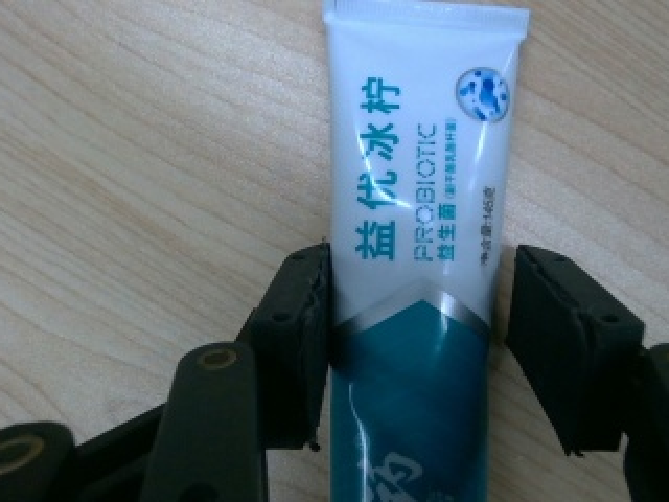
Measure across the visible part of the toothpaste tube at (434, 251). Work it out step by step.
Real span ≈ 3.1 cm
Edge pixels: (333, 251), (498, 251)
Span in pixels = 498 − 333 = 165 px
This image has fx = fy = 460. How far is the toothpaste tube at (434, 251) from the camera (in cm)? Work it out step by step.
Distance from the camera = focal length × real span ÷ span in pixels = 460 × 3.1 ÷ 165 = 8.6 cm
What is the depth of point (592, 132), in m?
0.109
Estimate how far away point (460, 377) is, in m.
0.081
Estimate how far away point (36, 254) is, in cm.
11.0
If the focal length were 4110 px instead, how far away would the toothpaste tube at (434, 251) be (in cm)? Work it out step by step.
Distance from the camera = focal length × real span ÷ span in pixels = 4110 × 3.1 ÷ 165 = 77.2 cm
